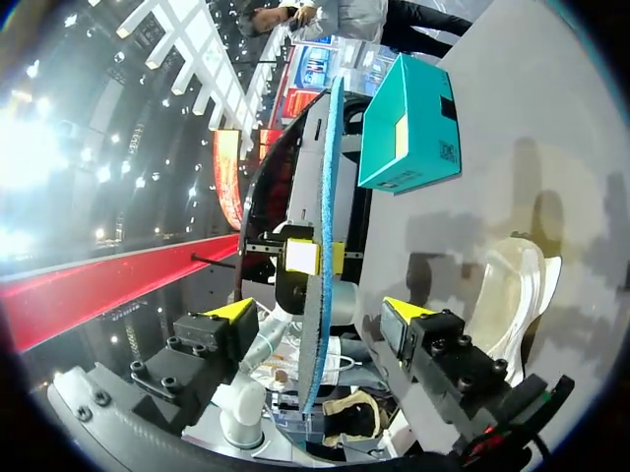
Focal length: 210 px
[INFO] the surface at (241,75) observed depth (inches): 221.1
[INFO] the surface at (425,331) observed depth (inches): 2.7
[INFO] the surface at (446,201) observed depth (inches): 16.3
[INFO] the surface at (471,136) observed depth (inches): 12.6
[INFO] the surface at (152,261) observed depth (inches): 162.4
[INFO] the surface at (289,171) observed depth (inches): 105.5
